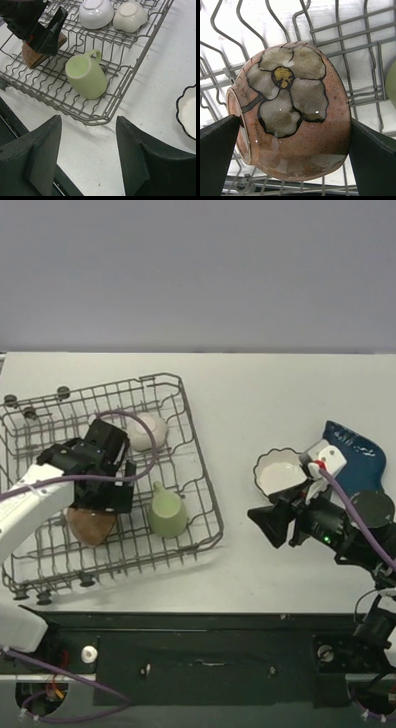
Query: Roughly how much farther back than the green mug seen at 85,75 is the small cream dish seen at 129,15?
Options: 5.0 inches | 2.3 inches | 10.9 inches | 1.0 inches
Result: 5.0 inches
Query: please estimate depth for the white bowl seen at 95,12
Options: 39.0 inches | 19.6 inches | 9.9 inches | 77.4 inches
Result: 19.6 inches
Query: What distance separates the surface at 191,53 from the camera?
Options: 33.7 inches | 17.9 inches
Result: 17.9 inches
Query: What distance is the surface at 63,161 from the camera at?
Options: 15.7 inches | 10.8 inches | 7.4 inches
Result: 15.7 inches
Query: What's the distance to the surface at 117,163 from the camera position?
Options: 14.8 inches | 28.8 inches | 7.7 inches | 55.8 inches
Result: 14.8 inches
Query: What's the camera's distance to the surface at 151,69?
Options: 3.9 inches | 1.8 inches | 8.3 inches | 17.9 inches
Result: 17.9 inches
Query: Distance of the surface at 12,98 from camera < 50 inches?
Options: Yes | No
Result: Yes
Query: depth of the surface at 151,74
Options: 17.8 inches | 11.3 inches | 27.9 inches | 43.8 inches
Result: 17.8 inches
